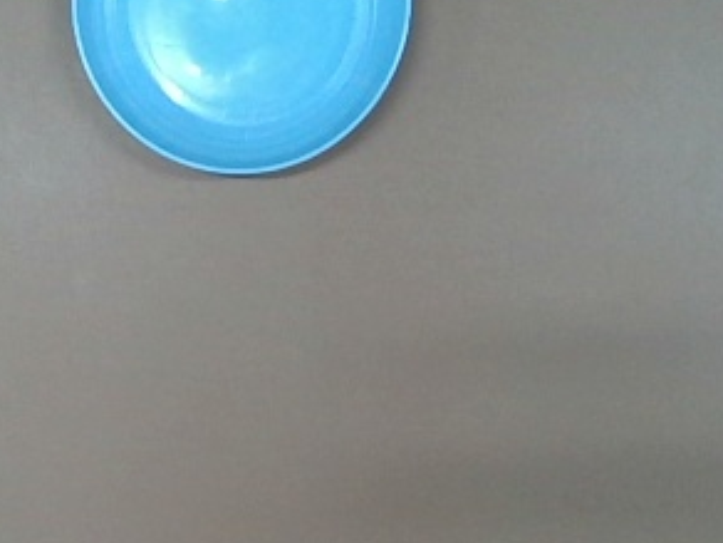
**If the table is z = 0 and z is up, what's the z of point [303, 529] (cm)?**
0.0 cm

